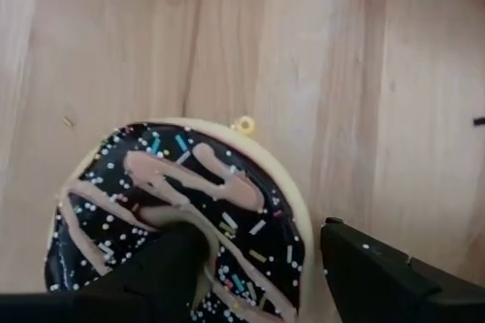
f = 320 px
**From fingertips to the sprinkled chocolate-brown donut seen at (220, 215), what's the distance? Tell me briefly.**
The sprinkled chocolate-brown donut seen at (220, 215) is 2.8 centimeters away.

